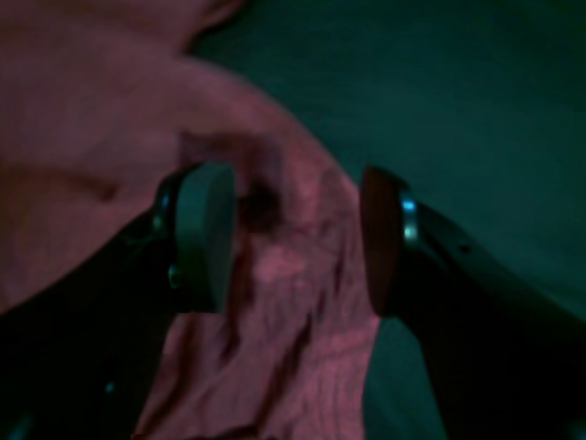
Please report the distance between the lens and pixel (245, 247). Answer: 16.9 centimeters
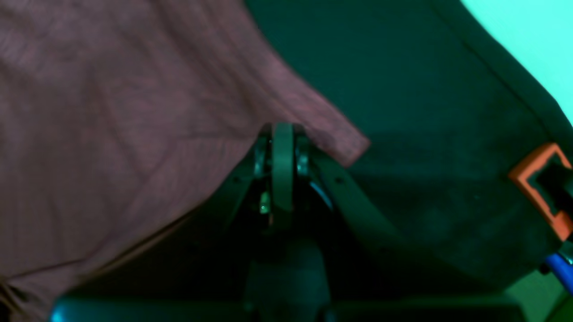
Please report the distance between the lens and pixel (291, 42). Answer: 14.0 centimeters
